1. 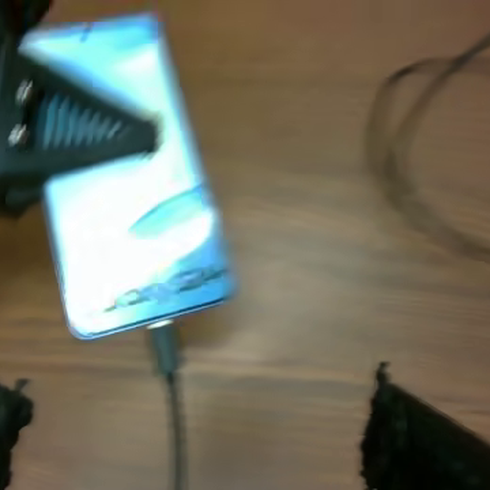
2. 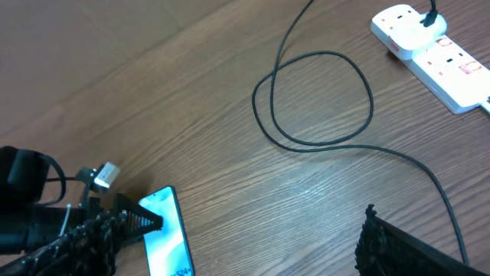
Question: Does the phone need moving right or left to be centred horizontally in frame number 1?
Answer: right

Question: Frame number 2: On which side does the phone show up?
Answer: left

